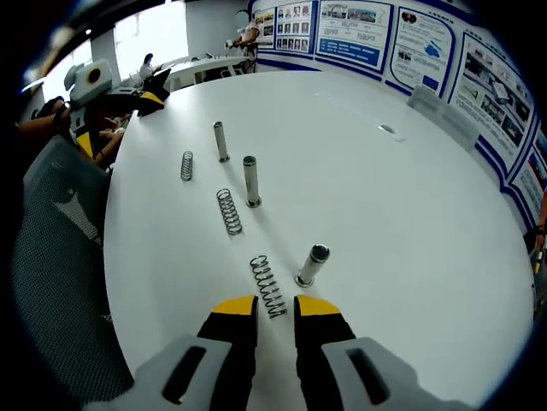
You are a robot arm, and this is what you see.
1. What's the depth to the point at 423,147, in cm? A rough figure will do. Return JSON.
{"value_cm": 33}
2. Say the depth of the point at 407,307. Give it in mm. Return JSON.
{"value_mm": 124}
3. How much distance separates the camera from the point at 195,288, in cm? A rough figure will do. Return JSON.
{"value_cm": 14}
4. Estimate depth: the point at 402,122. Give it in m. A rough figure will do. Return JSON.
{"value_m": 0.41}
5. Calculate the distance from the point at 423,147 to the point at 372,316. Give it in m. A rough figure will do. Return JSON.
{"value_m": 0.44}
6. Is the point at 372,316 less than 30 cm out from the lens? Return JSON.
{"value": true}
